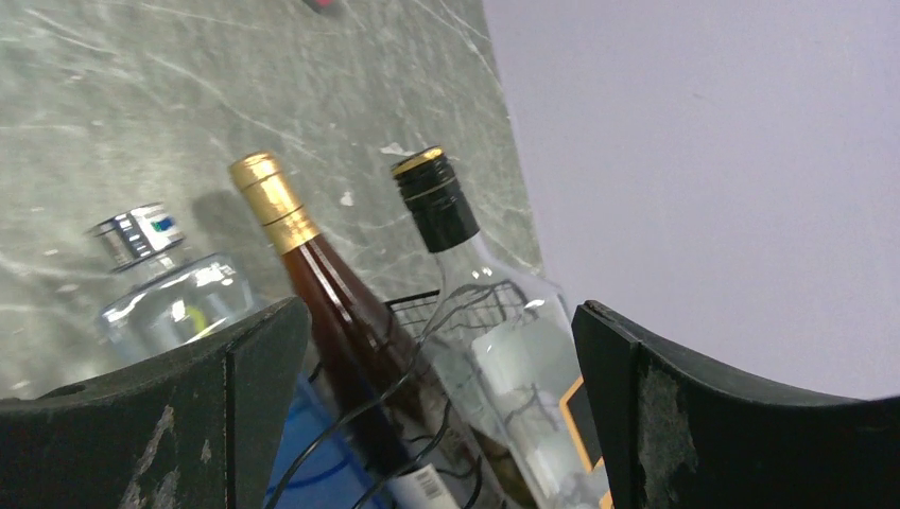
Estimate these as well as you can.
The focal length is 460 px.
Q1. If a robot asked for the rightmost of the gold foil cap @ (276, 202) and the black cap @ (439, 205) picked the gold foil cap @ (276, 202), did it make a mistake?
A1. yes

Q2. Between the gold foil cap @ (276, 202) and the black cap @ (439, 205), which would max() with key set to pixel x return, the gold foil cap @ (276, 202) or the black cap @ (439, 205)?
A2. the black cap

